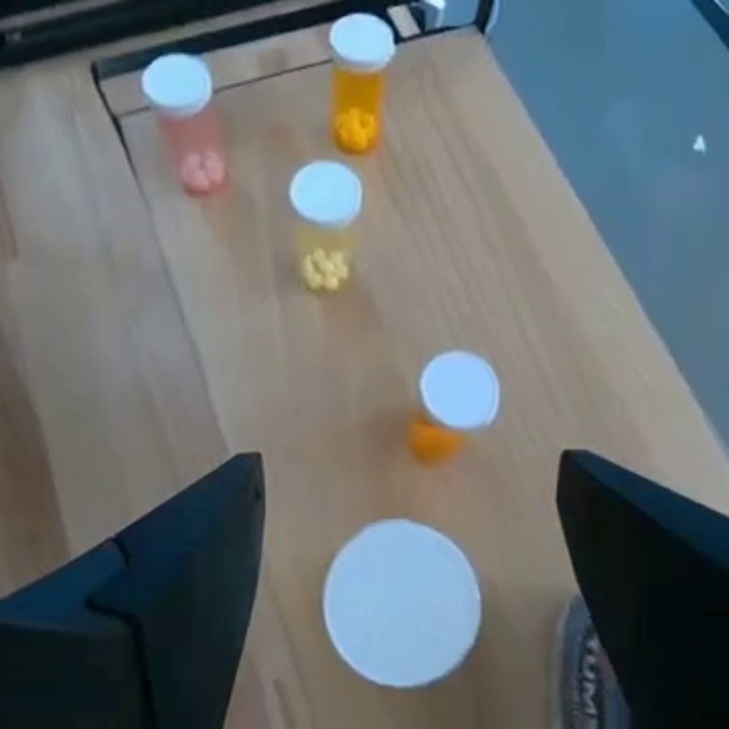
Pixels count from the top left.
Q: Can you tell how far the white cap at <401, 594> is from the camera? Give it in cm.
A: I'd say 18.5 centimeters.
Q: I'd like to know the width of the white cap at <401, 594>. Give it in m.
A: I'd estimate 0.044 meters.
